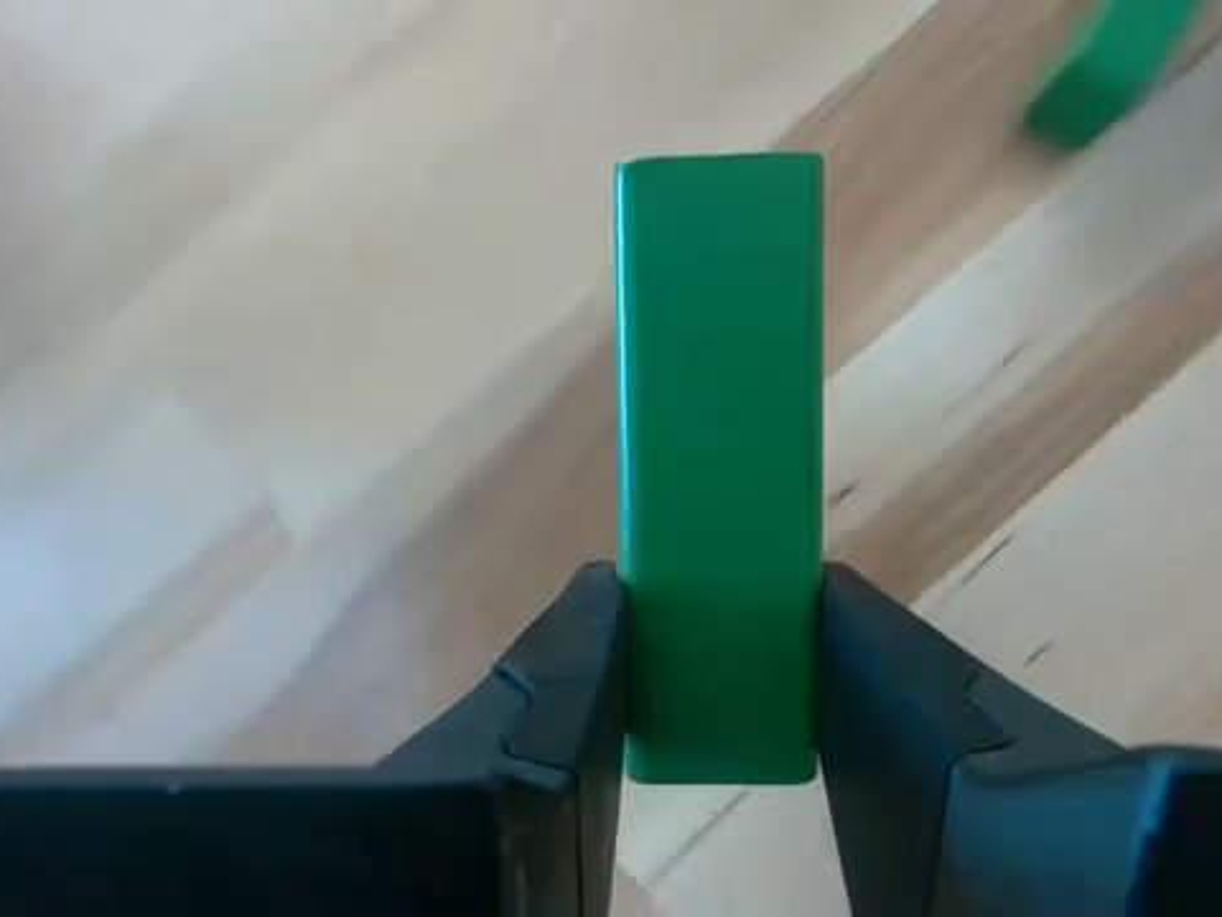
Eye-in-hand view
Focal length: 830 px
How much is the width of the green bar block located at (719, 258)? (Unit: centimeters) Number only.
2.2
Longest side of the green bar block located at (719, 258) — how long? (Unit: centimeters) Number only.
6.9
What distance is the green bar block located at (719, 258) from the camera at? (Unit: centimeters) Number only.
9.0
